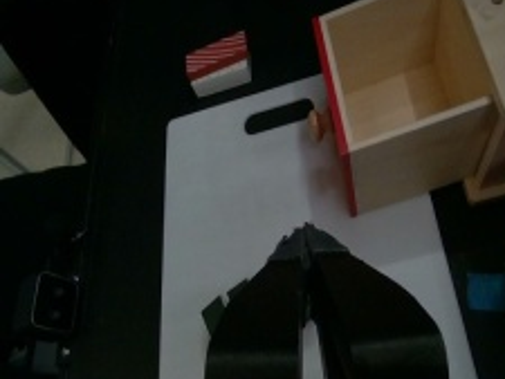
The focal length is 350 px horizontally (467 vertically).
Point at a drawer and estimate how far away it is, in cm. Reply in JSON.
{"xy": [405, 70], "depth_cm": 38.1}
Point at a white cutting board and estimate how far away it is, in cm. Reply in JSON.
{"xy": [232, 193], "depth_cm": 38.8}
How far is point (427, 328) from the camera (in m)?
0.075
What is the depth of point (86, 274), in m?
0.395
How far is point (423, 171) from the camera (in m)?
0.308
